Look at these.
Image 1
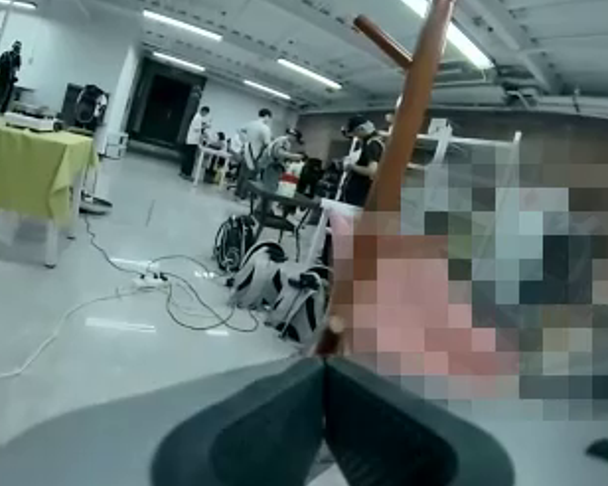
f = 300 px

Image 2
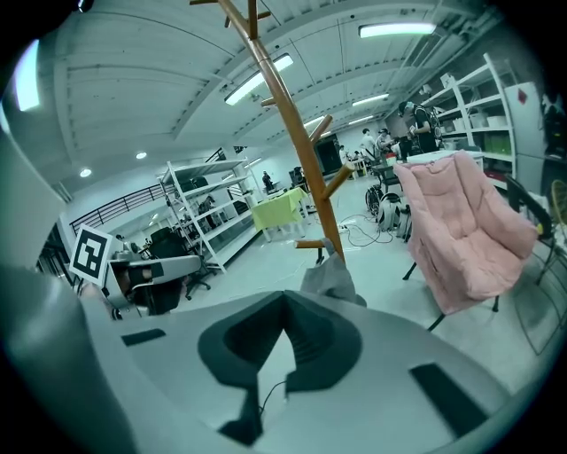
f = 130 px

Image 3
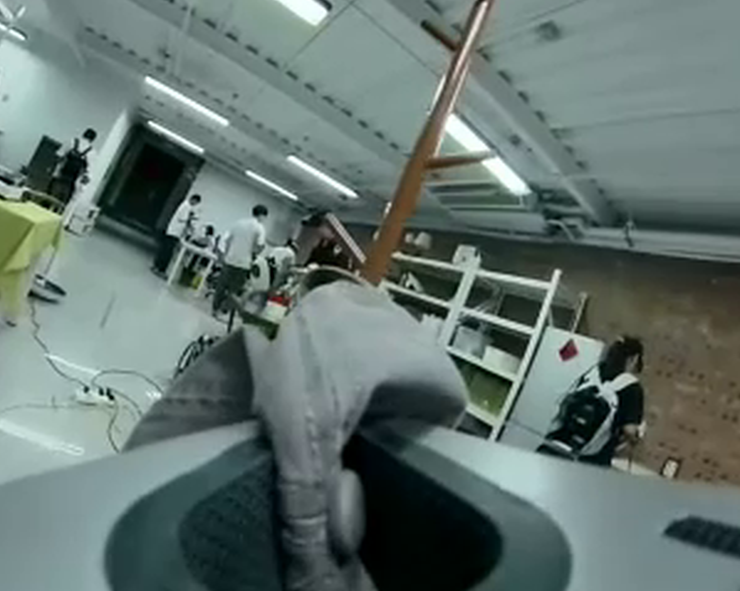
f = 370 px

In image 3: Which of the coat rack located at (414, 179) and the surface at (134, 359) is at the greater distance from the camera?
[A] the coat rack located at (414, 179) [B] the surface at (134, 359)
[B]
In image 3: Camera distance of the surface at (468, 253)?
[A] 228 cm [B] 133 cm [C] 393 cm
[C]
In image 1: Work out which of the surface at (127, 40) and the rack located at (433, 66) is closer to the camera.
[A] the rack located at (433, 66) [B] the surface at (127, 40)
[A]
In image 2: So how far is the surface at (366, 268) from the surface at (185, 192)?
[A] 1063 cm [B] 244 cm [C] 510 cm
[B]
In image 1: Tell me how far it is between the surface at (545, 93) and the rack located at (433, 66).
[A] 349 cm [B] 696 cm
[A]
